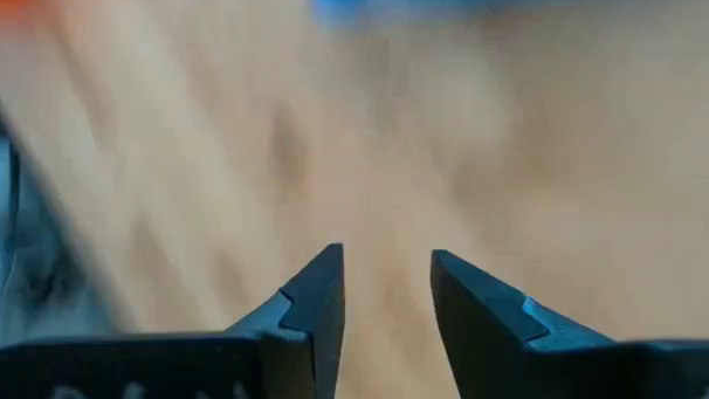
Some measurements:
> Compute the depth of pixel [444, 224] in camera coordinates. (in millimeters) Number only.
192
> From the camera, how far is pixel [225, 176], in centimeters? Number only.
24.8
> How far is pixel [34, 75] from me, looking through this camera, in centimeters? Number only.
31.4
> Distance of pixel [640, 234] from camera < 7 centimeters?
No
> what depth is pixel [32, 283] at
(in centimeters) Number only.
33.7
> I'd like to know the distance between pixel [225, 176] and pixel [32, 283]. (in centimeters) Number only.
23.7
